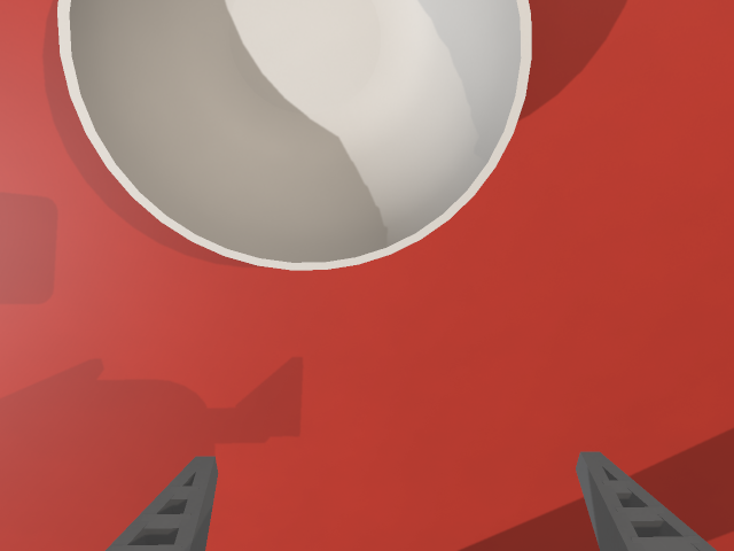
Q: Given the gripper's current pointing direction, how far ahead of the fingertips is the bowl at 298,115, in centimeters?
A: Around 13.4cm.
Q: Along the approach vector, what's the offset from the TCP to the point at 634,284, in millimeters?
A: Around 141mm.
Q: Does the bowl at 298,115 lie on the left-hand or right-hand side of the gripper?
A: Left.
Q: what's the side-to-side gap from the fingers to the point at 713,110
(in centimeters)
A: 12.6cm to the right.
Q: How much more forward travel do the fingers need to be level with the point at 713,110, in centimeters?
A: Around 14.2cm.
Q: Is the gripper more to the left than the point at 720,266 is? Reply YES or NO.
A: YES.
